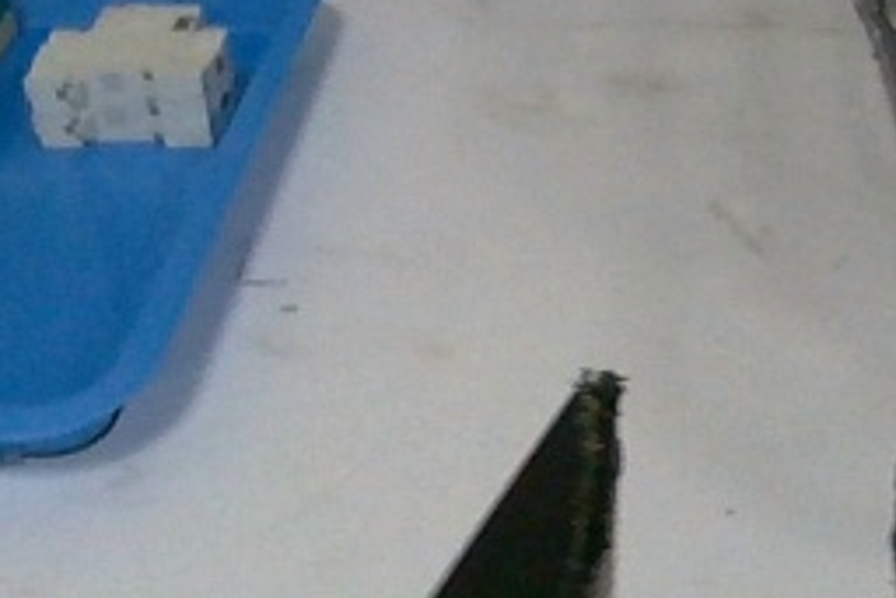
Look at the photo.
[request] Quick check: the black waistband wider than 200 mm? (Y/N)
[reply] The camera can't see the black waistband from here.
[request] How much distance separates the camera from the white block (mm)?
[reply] 579 mm.
